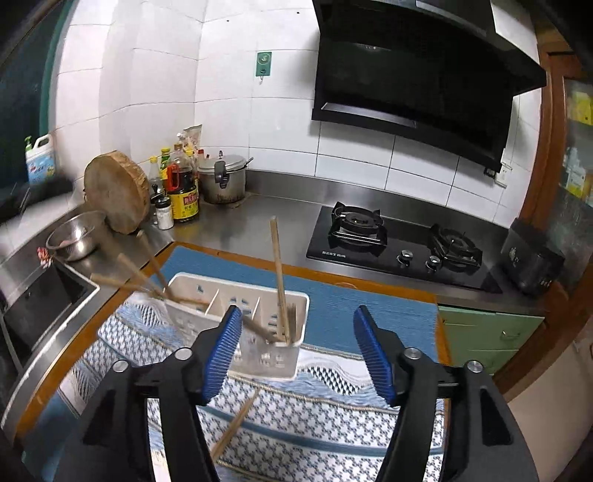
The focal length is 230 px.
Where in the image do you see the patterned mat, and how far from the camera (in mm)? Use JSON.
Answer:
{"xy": [315, 415], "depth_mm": 273}

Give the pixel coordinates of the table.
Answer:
[44,386]

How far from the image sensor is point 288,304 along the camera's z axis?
301 mm

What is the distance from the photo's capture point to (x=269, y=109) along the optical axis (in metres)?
0.88

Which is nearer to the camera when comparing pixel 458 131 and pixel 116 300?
pixel 116 300

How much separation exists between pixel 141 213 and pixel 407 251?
89.0cm

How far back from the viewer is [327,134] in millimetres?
893

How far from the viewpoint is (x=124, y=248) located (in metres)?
0.61

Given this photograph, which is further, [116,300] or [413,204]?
[413,204]

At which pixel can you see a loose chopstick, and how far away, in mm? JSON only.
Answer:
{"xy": [237, 423], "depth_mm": 252}

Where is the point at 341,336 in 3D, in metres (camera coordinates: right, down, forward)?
(0.088, 0.158, 0.405)

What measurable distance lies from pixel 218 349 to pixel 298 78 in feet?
3.46

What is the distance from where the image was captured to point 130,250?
1.987 ft

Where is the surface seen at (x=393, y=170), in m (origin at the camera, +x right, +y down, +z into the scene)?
(0.439, -0.364, 0.906)

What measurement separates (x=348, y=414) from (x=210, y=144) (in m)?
1.21

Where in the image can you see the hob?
(400,248)

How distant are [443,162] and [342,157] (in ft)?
1.57

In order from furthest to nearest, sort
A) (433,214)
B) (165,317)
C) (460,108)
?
(433,214) → (460,108) → (165,317)

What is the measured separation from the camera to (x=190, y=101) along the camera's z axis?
874mm

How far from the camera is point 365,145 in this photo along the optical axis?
2.890ft

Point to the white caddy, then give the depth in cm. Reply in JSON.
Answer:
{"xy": [265, 361], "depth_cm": 29.4}

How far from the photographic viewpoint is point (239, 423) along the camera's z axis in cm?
25.1
